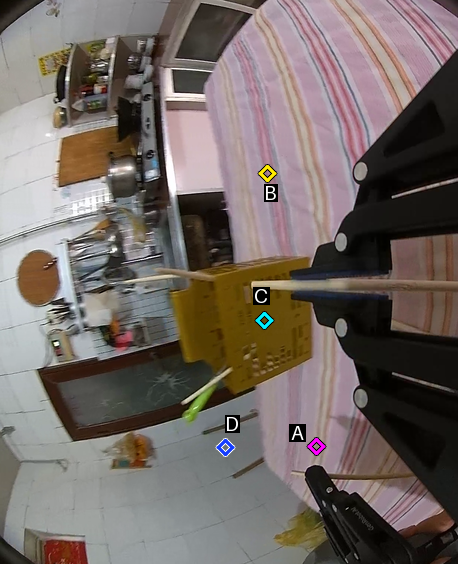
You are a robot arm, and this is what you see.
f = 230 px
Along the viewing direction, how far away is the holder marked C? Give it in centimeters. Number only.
26.7
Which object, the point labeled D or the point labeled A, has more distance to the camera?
point labeled D
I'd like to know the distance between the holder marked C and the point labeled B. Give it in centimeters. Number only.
21.0
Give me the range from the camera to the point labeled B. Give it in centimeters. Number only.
30.7
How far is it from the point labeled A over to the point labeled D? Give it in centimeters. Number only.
146.5
